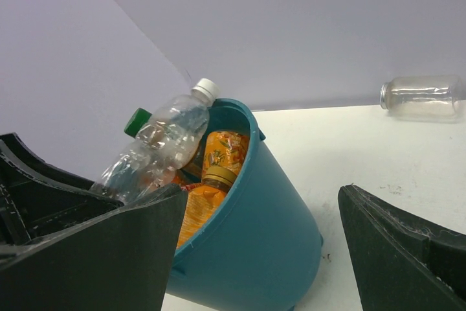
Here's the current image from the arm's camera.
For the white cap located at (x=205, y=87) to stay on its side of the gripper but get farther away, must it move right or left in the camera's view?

left

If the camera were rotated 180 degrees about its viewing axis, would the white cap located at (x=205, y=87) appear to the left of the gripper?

no

